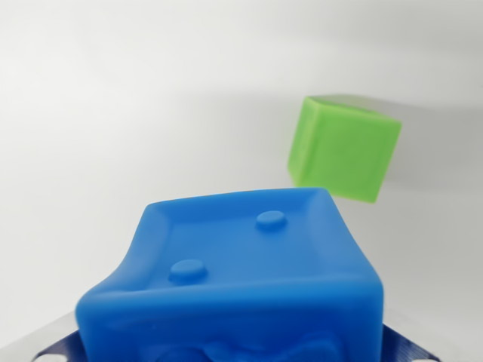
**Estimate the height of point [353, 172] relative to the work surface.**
Point [353, 172] is 52 mm above the work surface.

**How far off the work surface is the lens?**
The lens's height over the work surface is 286 mm.

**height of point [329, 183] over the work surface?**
Measured up from the work surface, point [329, 183] is at 52 mm.

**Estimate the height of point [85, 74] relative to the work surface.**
Relative to the work surface, the height of point [85, 74] is 0 mm.

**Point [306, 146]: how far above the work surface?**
Relative to the work surface, the height of point [306, 146] is 49 mm.

